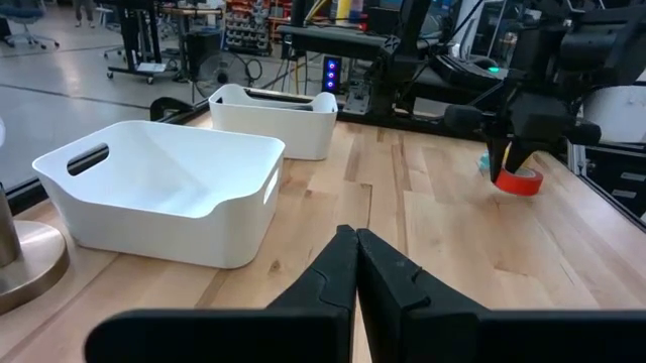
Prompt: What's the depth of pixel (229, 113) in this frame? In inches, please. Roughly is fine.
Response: It's about 19 inches away.

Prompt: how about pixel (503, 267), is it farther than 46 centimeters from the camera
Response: no

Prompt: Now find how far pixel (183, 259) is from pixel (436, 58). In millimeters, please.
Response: 969 millimeters

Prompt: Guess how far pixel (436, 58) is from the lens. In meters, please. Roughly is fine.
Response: Somewhere near 1.01 meters.

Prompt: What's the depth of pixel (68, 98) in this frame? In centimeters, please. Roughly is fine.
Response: It's roughly 271 centimeters from the lens.

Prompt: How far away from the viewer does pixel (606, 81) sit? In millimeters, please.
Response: Close to 344 millimeters.

